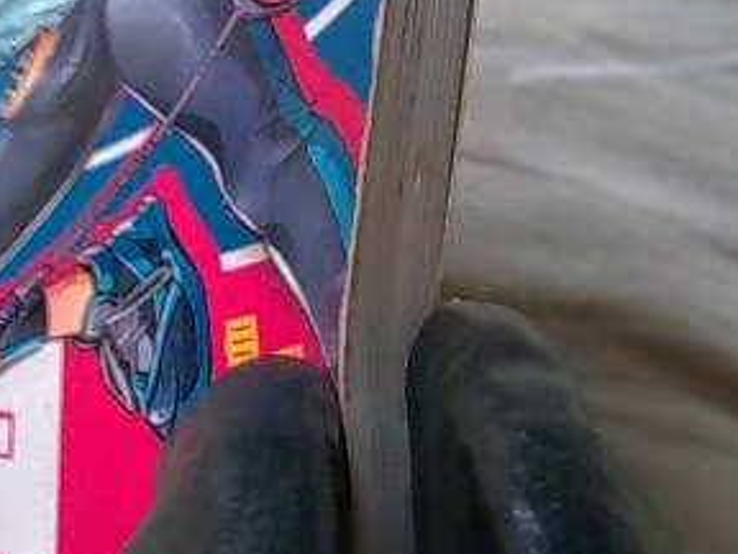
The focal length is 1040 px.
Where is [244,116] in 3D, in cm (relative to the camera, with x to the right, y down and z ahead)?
(-1.7, -2.1, 13.9)

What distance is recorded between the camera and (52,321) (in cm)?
16.3

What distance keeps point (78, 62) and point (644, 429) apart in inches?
4.73

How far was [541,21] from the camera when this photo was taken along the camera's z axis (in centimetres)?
20.8

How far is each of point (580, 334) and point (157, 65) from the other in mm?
84

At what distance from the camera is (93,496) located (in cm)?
14.3

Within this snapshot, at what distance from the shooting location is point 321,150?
120 mm

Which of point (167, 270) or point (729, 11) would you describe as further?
point (729, 11)

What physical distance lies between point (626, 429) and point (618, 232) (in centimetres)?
3.6

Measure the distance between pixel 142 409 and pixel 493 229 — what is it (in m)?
0.078

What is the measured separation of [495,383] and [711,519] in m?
0.099

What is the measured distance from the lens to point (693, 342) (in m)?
0.174

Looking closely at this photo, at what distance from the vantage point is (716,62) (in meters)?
0.196

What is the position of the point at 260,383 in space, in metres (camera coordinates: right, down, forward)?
(-0.010, 0.009, 0.089)

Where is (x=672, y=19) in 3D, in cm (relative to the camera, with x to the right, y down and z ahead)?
(5.8, -4.9, 20.2)

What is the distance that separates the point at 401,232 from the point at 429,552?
3.7 cm

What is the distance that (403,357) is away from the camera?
102 mm

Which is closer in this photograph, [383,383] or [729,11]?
[383,383]

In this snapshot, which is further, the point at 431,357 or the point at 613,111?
the point at 613,111

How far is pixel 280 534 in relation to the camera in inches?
2.50

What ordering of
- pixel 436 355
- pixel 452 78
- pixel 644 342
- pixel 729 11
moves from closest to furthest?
pixel 436 355, pixel 452 78, pixel 644 342, pixel 729 11

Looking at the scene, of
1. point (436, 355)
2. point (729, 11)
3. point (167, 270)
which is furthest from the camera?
point (729, 11)

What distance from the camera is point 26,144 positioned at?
0.632 feet
